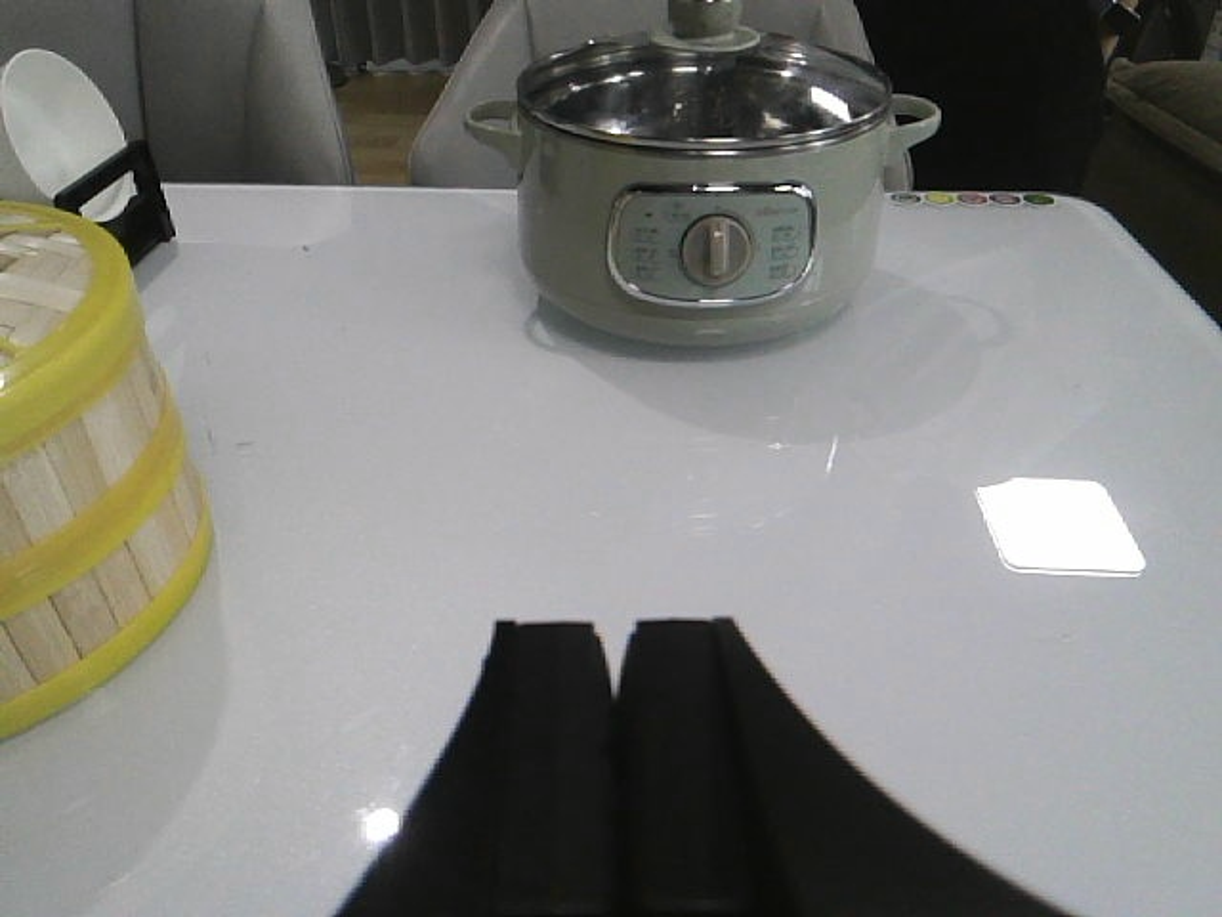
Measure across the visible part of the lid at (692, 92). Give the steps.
True size: about 23.3 cm
Edges: (518, 92), (890, 92)
Size in pixels = 890 - 518 = 372 px
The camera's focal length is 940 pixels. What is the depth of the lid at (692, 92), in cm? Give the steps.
Distance from the camera = focal length * true size / size in pixels = 940 * 23.3 / 372 = 58.9 cm
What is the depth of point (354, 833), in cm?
34.1
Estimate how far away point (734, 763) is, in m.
0.089
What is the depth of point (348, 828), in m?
0.343
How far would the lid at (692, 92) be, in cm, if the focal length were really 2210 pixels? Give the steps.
Distance from the camera = focal length * true size / size in pixels = 2210 * 23.3 / 372 = 138.4 cm
